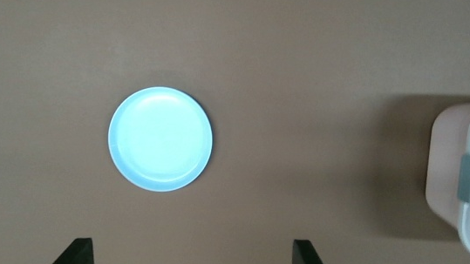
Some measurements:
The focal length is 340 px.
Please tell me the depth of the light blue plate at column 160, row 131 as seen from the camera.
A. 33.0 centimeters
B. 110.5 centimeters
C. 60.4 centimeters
C
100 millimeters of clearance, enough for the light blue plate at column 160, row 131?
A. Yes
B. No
B
